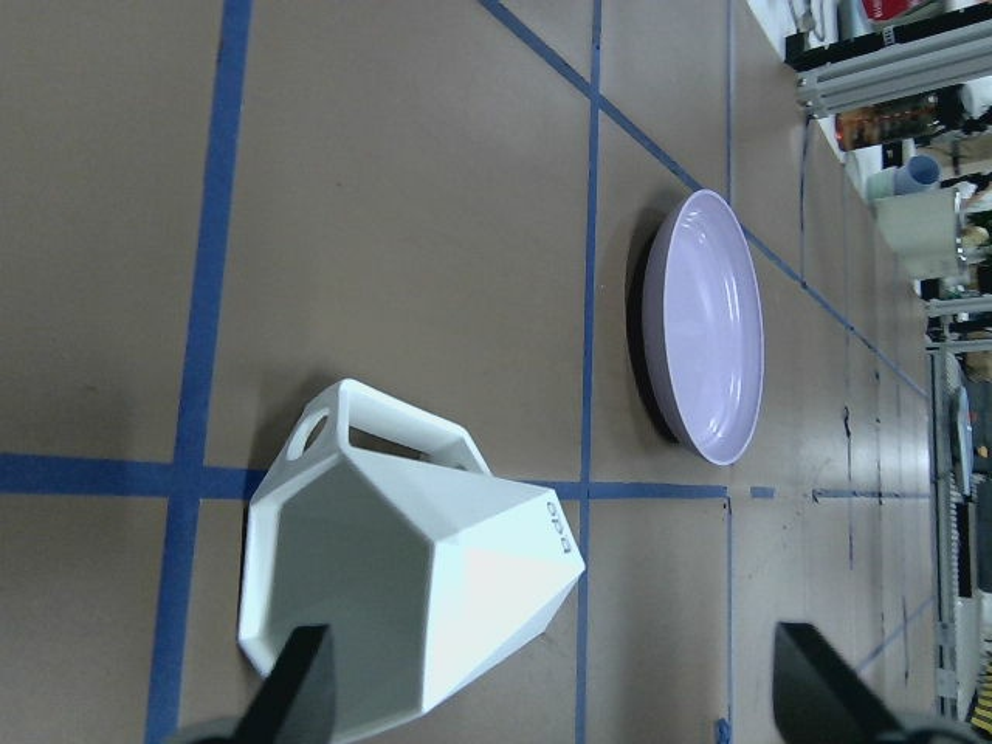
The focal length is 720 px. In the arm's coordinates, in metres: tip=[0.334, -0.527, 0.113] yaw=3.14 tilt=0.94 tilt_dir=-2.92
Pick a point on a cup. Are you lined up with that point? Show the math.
Cup: pixel (411, 606)
Where the gripper would land if lowered vertically: (380, 598)
Offset right in the picture ≈ 0.003 m
Offset up in the picture ≈ -0.002 m
Picture right, in the arm's axes = (cos(yaw), sin(yaw)) = (cos(3.14), sin(3.14)) = (-1.000, 0.002)
Picture up, in the arm's axes = (-sin(yaw), cos(yaw)) = (-0.002, -1.000)
Move = offset right × picture right + offset up × picture up = 0.003 × (-1.000, 0.002) + (-0.002) × (-0.002, -1.000) = (-0.003, 0.002) m
Goal = tip + move = (0.334, -0.527) + (-0.003, 0.002) = (0.331, -0.525) m
Distance to move = √((-0.003)² + 0.002²) = 0.004 m
Lined up (within 0.02 m)? 0.004 < 0.02, so yes
